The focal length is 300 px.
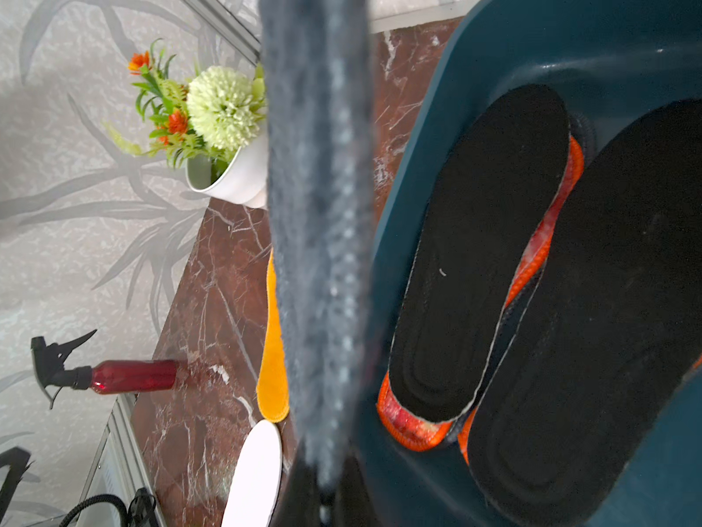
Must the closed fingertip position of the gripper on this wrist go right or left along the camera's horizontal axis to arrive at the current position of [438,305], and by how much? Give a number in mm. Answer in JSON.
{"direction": "right", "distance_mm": 71}

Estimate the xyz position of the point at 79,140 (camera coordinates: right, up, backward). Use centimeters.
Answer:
(-43.4, 18.3, -43.0)

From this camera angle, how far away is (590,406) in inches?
6.77

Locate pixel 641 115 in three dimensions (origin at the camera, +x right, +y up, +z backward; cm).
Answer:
(17.9, 8.6, -20.5)

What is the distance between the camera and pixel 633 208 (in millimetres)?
178

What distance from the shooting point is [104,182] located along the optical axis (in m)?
0.47

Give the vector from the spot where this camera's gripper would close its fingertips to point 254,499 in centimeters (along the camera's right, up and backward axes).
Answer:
(-10.1, -19.8, -22.9)

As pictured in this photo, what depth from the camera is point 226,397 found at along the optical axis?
0.39 meters

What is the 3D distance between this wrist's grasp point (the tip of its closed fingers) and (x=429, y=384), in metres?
0.14

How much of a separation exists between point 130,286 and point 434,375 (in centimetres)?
60.0

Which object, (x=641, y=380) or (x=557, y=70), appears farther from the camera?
(x=557, y=70)

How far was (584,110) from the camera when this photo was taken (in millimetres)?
223

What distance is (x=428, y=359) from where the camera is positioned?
22.0cm

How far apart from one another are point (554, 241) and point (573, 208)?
21mm

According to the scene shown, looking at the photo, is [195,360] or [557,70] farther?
[195,360]

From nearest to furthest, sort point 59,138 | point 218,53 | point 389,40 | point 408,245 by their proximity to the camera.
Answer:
point 408,245, point 389,40, point 59,138, point 218,53

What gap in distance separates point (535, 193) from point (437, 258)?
0.235ft

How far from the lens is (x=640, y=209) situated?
177 millimetres

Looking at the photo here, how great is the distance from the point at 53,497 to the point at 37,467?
0.302 ft

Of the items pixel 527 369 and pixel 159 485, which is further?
pixel 159 485

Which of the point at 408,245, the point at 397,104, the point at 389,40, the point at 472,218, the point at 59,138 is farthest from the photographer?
the point at 59,138

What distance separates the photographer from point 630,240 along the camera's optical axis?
0.577 feet

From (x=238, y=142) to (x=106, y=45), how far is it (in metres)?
0.38

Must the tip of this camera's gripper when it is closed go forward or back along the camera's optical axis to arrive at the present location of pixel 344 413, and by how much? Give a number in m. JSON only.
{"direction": "back", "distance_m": 0.038}

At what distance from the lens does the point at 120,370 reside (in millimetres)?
419

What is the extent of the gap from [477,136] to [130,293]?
0.64m

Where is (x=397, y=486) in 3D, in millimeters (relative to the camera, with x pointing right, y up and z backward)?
(32, -150, -218)
